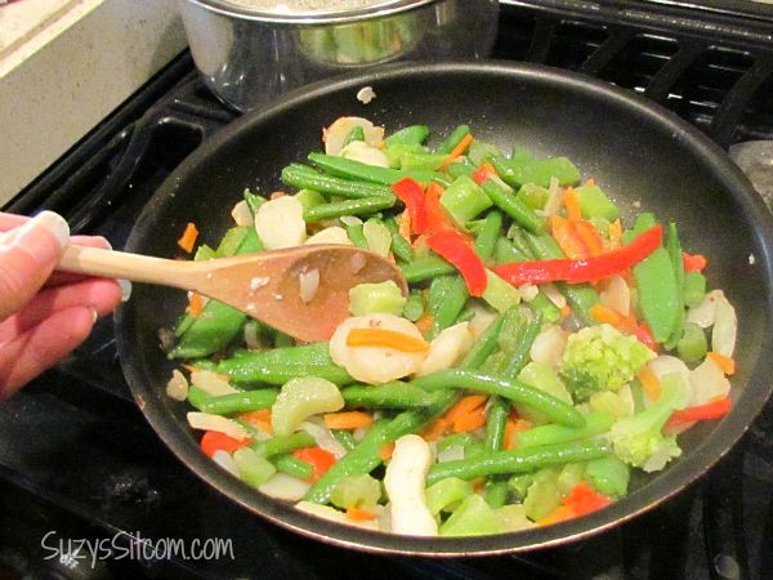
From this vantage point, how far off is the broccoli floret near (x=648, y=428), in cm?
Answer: 52.4 cm
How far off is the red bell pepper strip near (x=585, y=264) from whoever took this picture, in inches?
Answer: 23.3 in
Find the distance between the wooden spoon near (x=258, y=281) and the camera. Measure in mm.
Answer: 560 mm
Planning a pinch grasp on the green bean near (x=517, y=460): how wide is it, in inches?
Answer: 0.4 in
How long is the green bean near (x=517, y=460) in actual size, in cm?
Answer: 7.4 cm
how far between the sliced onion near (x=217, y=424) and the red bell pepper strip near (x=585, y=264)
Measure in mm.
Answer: 180 mm
